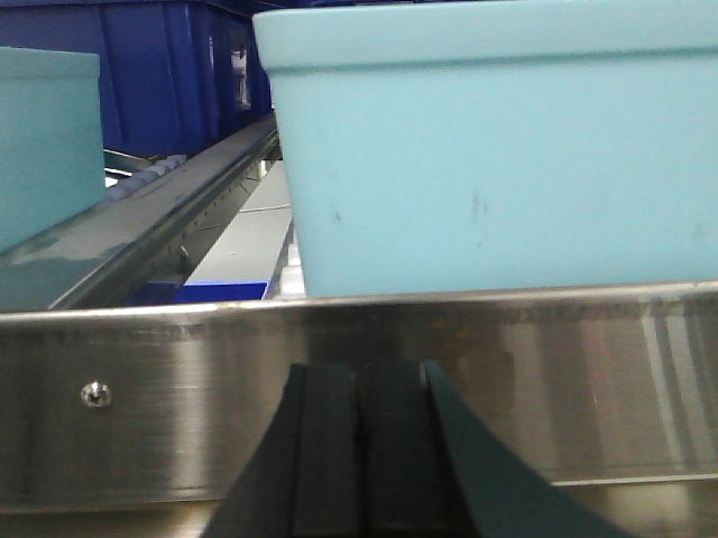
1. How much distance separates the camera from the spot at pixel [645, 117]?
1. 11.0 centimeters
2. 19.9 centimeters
2
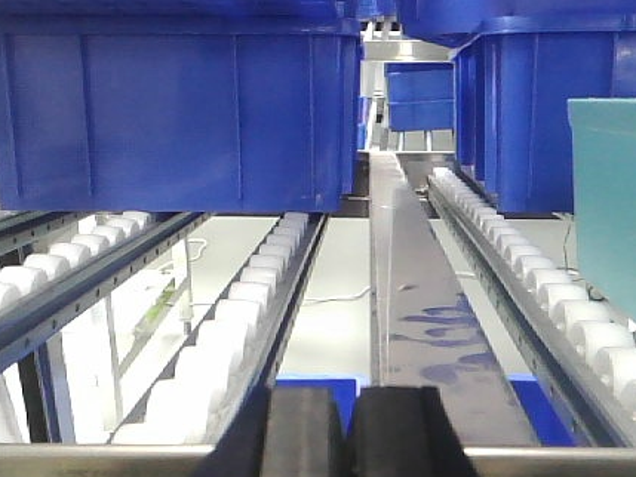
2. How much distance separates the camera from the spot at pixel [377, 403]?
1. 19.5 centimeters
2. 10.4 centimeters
2
